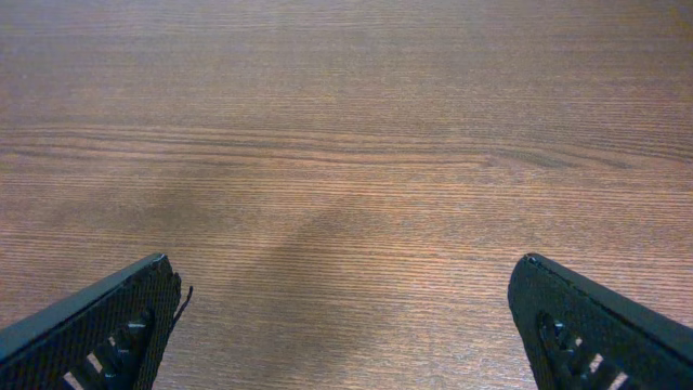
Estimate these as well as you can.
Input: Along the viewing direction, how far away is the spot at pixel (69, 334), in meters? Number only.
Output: 0.060
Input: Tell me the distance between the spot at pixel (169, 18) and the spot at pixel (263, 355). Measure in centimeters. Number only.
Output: 37.4
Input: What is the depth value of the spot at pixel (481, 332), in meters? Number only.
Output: 0.197
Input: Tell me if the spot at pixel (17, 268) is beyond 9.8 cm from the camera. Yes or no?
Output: Yes
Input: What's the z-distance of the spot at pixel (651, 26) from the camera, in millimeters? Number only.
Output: 340
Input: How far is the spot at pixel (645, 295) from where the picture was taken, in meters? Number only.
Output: 0.204
